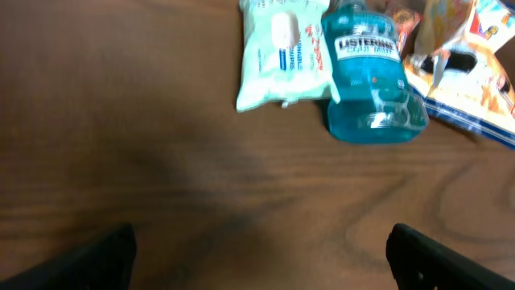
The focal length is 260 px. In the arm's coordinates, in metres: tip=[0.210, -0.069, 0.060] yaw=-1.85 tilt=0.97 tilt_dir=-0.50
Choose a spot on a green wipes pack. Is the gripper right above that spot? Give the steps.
Green wipes pack: at (286, 69)
Where the gripper would land: (219, 255)
Offset right in the image ≈ 0.037 m
Offset up in the image ≈ 0.130 m
Image right, in the arm's axes = (cos(yaw), sin(yaw)) = (cos(-1.85), sin(-1.85)) = (-0.276, -0.961)
Image up, in the arm's axes = (-sin(yaw), cos(yaw)) = (0.961, -0.276)
Move = offset right * image right + offset up * image up = 0.037 * (-0.276, -0.961) + 0.130 * (0.961, -0.276) = (0.115, -0.071) m
Target = tip + move = (0.210, -0.069) + (0.115, -0.071) = (0.325, -0.140) m
Distance to move = sqrt(0.115^2 + (-0.071)^2) = 0.135 m
Lined up (within 0.02 m)? 0.135 >= 0.02, so no
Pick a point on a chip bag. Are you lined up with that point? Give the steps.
Chip bag: at (456, 75)
Where the gripper would land: (219, 255)
Offset right in the image ≈ 0.208 m
Offset up in the image ≈ 0.160 m
Image right, in the arm's axes = (cos(yaw), sin(yaw)) = (cos(-1.85), sin(-1.85)) = (-0.276, -0.961)
Image up, in the arm's axes = (-sin(yaw), cos(yaw)) = (0.961, -0.276)
Move = offset right * image right + offset up * image up = 0.208 * (-0.276, -0.961) + 0.160 * (0.961, -0.276) = (0.096, -0.244) m
Target = tip + move = (0.210, -0.069) + (0.096, -0.244) = (0.306, -0.313) m
Distance to move = sqrt(0.096^2 + (-0.244)^2) = 0.262 m
Lined up (within 0.02 m)? 0.262 >= 0.02, so no
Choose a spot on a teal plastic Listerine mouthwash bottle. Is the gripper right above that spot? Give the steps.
Teal plastic Listerine mouthwash bottle: at (378, 115)
Where the gripper would land: (219, 255)
Offset right in the image ≈ 0.111 m
Offset up in the image ≈ 0.100 m
Image right, in the arm's axes = (cos(yaw), sin(yaw)) = (cos(-1.85), sin(-1.85)) = (-0.276, -0.961)
Image up, in the arm's axes = (-sin(yaw), cos(yaw)) = (0.961, -0.276)
Move = offset right * image right + offset up * image up = 0.111 * (-0.276, -0.961) + 0.100 * (0.961, -0.276) = (0.065, -0.134) m
Target = tip + move = (0.210, -0.069) + (0.065, -0.134) = (0.275, -0.203) m
Distance to move = sqrt(0.065^2 + (-0.134)^2) = 0.149 m
Lined up (within 0.02 m)? 0.149 >= 0.02, so no
